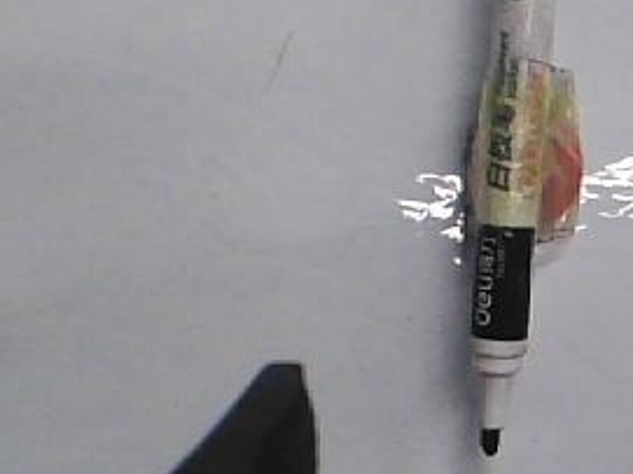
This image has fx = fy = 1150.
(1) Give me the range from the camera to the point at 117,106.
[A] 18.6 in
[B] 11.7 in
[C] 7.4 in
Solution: [B] 11.7 in
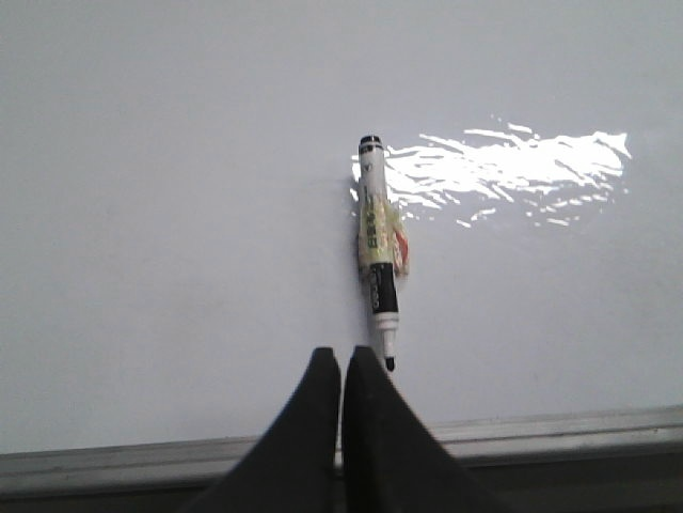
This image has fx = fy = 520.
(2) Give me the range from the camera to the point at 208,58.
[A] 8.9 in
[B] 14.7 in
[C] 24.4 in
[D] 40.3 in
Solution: [B] 14.7 in
